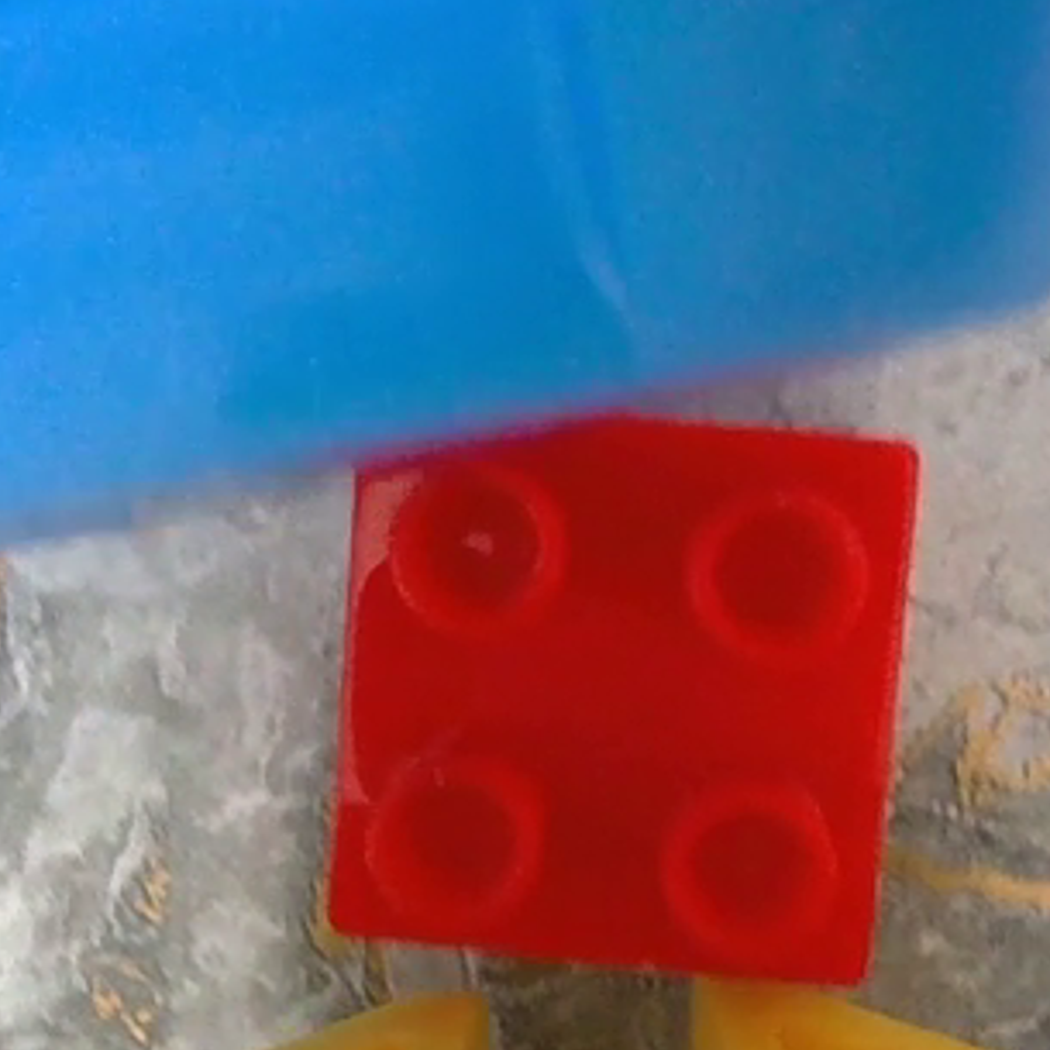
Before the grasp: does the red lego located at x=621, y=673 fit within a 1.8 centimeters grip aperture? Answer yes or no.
no
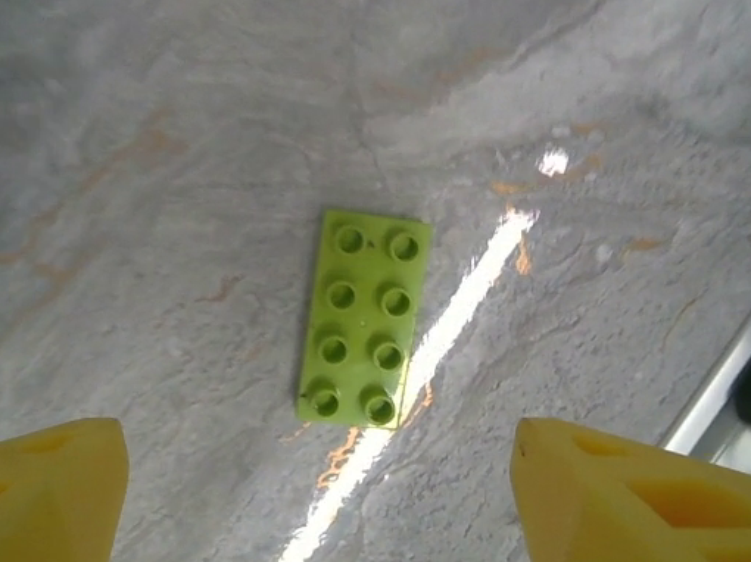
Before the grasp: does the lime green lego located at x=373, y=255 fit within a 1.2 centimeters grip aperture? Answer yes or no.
no
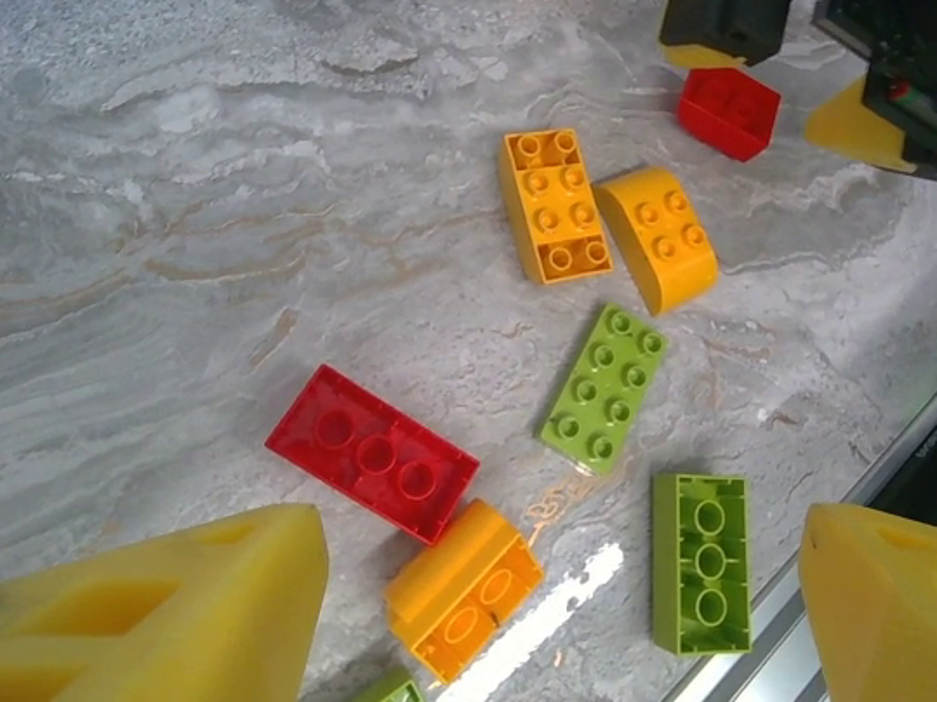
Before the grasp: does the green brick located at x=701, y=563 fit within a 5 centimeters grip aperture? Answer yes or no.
yes
